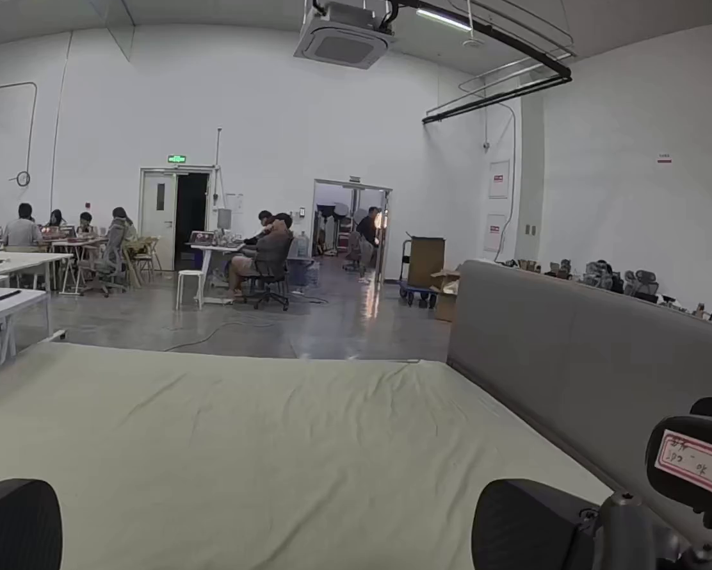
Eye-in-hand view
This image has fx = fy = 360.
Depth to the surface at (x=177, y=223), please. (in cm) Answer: 653.2 centimeters.
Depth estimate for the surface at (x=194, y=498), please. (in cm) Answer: About 62.8 centimeters from the camera.
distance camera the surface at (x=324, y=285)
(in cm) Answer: About 666.0 centimeters.
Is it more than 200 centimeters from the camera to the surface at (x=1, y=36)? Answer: yes
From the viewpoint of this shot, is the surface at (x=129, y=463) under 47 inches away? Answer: yes
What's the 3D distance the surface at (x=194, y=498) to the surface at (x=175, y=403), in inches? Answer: My estimate is 17.6 inches.
